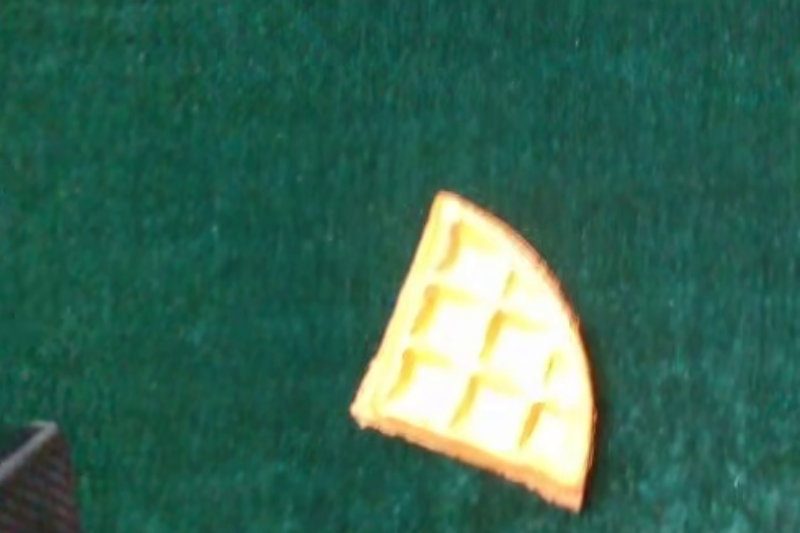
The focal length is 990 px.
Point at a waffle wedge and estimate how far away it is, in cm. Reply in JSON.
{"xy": [483, 357], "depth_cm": 33.5}
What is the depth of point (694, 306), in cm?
37.2
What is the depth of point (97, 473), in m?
0.36
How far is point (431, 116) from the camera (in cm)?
37.2
